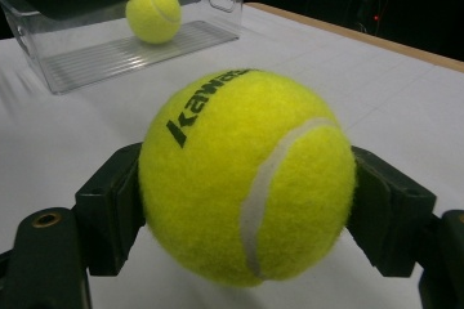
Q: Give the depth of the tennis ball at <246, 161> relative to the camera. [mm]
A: About 53 millimetres from the camera.
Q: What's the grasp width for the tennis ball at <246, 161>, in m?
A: 0.050 metres
